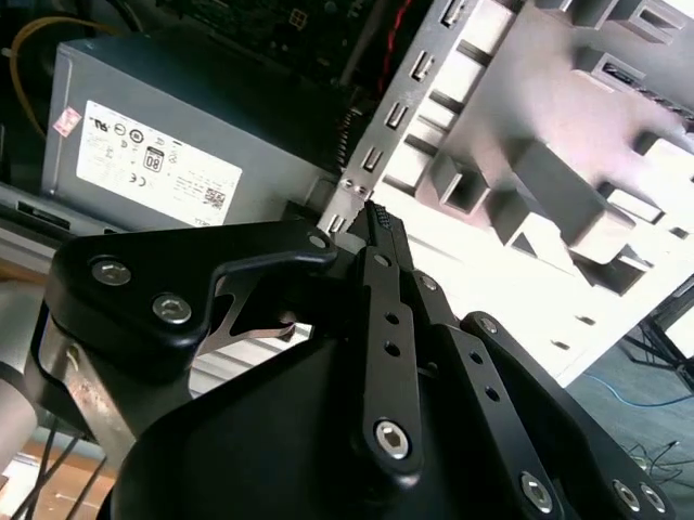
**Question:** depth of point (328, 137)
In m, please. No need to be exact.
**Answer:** 0.26 m

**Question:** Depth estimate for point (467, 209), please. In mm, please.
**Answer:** 344 mm

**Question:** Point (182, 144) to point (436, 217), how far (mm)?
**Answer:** 248 mm

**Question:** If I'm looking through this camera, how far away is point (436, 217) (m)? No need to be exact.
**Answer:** 0.39 m

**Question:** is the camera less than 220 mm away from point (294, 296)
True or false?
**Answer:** True

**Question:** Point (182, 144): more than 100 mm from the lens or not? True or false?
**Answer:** True

